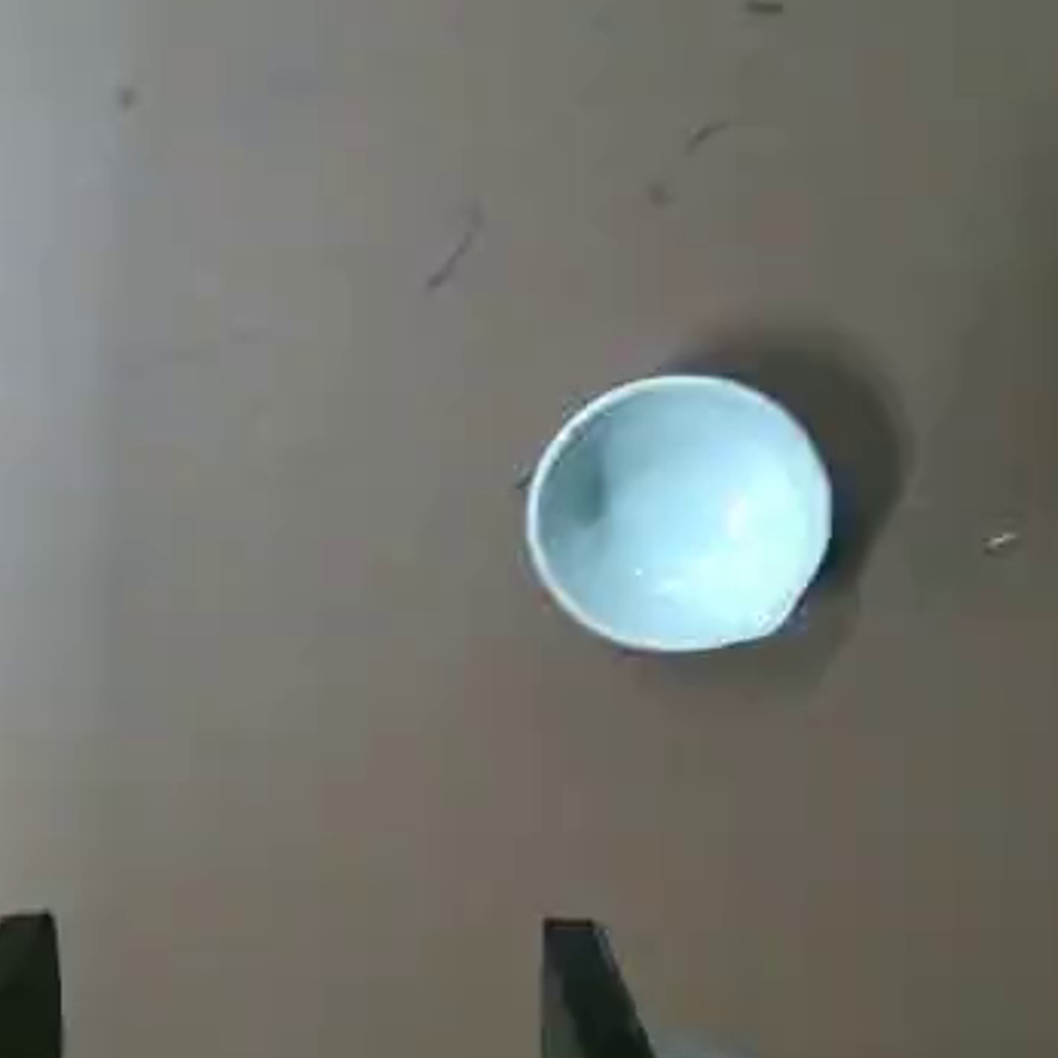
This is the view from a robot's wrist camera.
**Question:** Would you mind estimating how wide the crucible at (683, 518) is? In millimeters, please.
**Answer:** 67 millimeters.

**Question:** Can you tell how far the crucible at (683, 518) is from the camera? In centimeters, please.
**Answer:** 28.2 centimeters.

